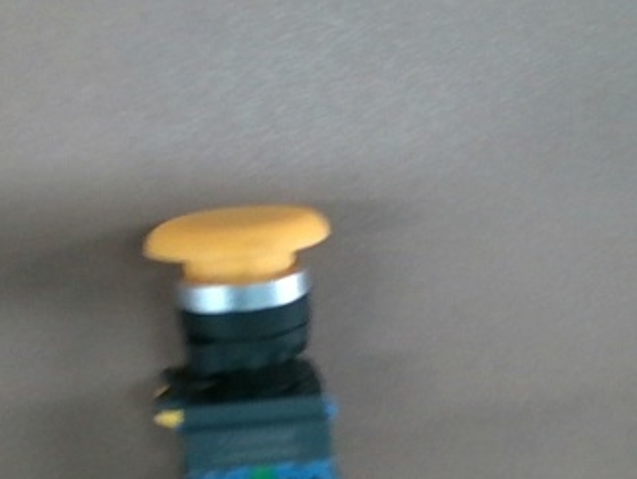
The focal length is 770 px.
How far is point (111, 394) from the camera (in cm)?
19.5
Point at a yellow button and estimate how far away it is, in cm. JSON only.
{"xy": [252, 242], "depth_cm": 17.0}
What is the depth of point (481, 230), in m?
0.192
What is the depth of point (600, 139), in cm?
18.9
